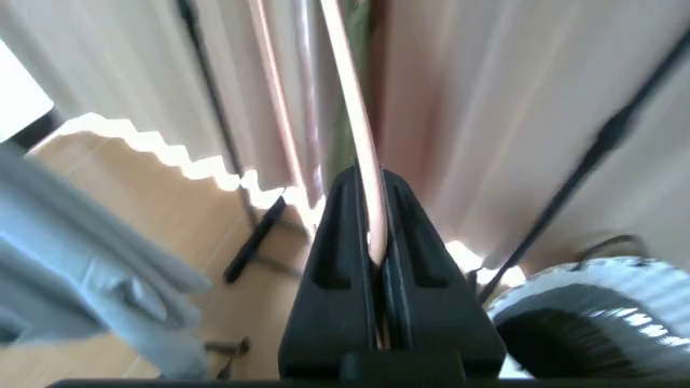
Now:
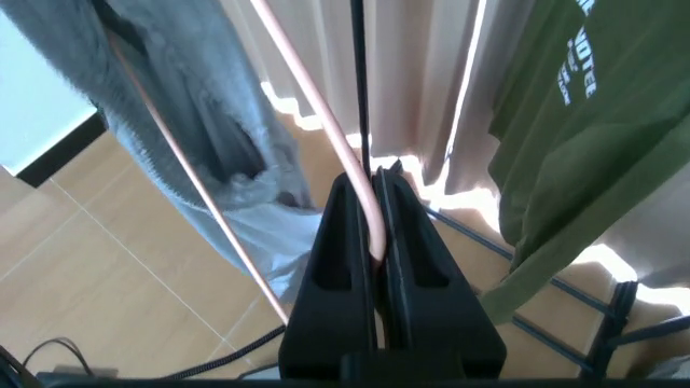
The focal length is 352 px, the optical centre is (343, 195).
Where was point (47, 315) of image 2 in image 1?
out of view
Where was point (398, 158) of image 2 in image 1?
[282, 192]
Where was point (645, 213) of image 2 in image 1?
[473, 211]
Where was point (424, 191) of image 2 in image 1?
[308, 217]
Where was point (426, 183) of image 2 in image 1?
[309, 210]
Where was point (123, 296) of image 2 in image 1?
out of view
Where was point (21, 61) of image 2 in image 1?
out of view
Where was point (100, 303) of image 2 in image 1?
out of view
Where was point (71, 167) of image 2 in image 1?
out of view
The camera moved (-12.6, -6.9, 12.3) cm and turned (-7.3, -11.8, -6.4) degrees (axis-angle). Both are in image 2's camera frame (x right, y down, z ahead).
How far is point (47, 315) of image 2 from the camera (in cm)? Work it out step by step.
Match in image 1: out of view, so can't triangulate
Depth ~ 109.8 cm
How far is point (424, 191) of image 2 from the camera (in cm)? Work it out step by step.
Match in image 1: (308, 217)
Lens distortion: small
With the camera's turn undone = (308, 217) rotated by (7.3, 11.8, 6.4) degrees = (381, 172)
Parallax in x = 381 - 424 = -43 px
Pixels from centre = 381 - 343 = 38 px
Depth = (focal length * move right - pixels from centre * move ahead) / parallax = (352 * (-12.6) - 38 * 12.3) / (-43) = (-4435.2 - 467.4) / (-43) = -4902.6 / (-43) = 114.0 cm
